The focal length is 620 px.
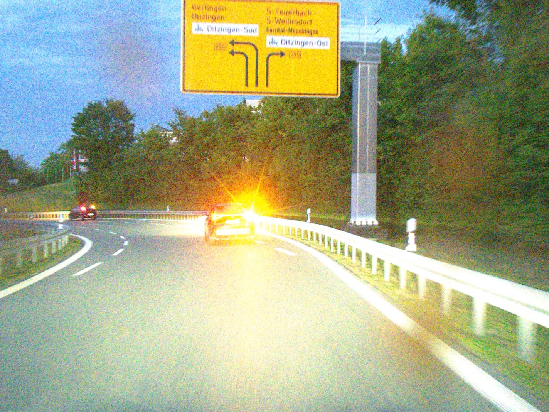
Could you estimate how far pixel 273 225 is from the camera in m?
37.3

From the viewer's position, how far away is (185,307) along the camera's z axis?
372 inches

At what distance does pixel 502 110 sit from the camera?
17.6 meters

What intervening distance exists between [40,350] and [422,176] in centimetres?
1946

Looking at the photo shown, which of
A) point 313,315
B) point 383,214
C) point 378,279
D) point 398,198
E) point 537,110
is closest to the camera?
point 313,315

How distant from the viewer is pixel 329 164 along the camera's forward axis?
35356mm

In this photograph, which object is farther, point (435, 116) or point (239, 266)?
point (435, 116)

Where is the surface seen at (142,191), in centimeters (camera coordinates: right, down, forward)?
(-1423, -147, 6699)

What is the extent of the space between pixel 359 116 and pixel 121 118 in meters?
54.6

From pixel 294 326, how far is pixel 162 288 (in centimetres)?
448

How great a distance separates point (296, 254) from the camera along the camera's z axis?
19268 millimetres

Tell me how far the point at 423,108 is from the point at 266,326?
58.4ft

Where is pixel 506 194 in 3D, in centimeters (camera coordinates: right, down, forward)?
(668, -32, 1808)

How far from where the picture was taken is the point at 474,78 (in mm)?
20589

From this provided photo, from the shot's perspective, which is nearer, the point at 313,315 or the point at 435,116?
the point at 313,315

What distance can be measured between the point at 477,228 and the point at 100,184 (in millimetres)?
60110

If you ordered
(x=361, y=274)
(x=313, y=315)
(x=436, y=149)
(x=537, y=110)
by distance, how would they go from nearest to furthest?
(x=313, y=315) → (x=361, y=274) → (x=537, y=110) → (x=436, y=149)

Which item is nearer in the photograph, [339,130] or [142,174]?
[339,130]

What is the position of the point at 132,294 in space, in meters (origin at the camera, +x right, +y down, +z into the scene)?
(-2.51, 1.49, 10.95)

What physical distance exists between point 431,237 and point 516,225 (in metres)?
6.29

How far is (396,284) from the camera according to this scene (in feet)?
40.7

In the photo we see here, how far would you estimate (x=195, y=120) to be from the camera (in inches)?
2367

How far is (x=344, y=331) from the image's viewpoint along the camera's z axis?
7625 mm
